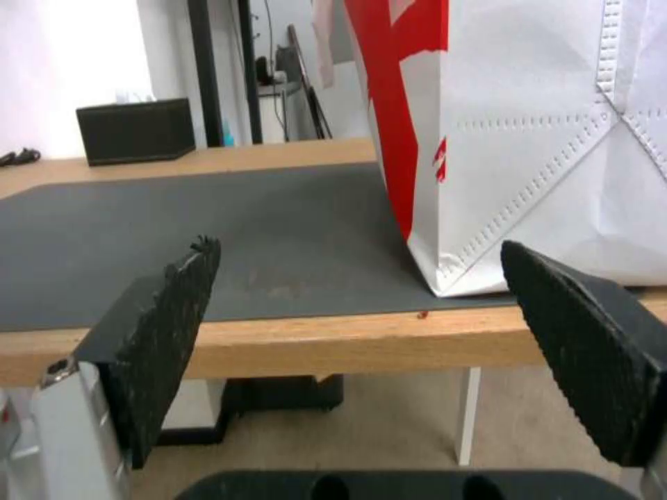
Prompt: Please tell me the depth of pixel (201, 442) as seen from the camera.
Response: approx. 1151 mm

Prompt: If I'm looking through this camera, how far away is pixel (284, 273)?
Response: approx. 319 mm

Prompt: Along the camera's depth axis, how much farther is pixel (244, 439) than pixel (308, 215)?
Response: approx. 733 mm

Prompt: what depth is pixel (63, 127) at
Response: approx. 860 mm

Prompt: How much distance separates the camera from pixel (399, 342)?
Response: approx. 242 mm

